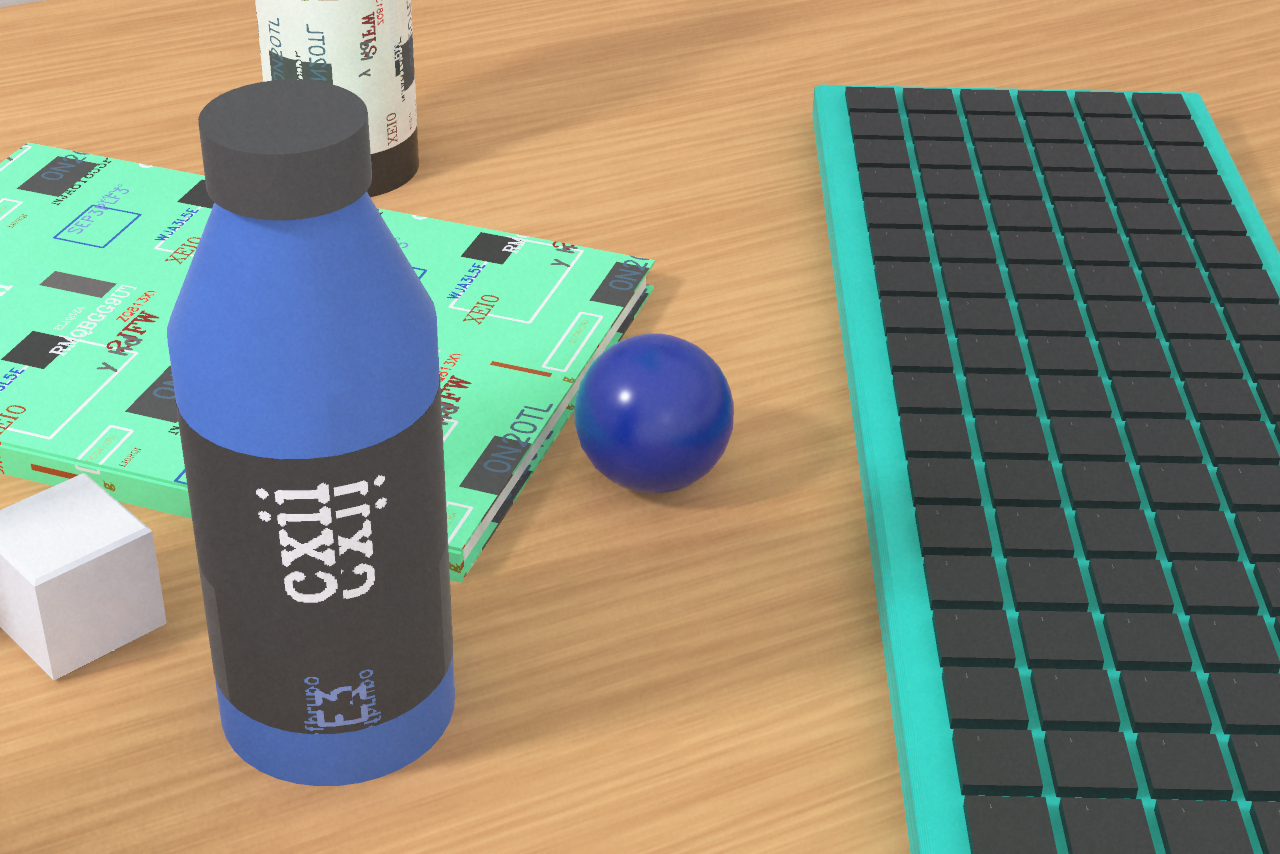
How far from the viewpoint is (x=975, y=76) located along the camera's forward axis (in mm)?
707

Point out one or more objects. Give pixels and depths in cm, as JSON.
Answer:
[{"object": "bottle", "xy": [313, 446], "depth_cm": 36.7}, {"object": "cube", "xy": [76, 576], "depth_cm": 43.2}]

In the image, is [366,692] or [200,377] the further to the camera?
[366,692]

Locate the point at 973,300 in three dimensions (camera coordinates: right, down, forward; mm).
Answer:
(92, -35, 549)

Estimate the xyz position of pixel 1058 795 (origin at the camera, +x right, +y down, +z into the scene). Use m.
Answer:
(0.084, 0.074, 0.399)

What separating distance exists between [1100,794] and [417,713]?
141 millimetres

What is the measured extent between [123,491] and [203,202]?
137mm

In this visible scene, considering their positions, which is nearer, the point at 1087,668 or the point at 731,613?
the point at 1087,668

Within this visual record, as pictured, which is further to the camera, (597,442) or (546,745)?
(597,442)

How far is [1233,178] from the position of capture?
2.025ft

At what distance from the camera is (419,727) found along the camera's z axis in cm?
42.0

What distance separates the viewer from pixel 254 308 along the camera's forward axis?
0.358m

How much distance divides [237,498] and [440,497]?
0.141 feet

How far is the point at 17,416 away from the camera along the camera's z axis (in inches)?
20.02

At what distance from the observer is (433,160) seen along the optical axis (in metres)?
0.648

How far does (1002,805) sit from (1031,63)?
1.279 ft

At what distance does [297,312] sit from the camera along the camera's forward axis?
0.358 m

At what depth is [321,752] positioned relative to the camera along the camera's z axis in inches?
16.21
